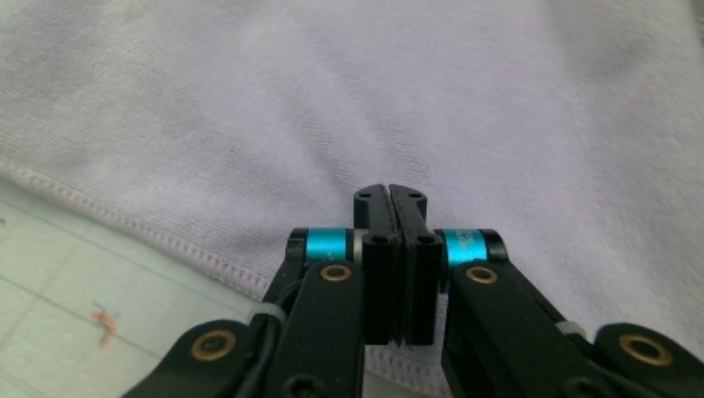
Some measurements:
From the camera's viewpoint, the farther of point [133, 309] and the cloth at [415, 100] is the cloth at [415, 100].
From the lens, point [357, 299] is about 6.5 centimeters away.
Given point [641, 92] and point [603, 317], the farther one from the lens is point [641, 92].
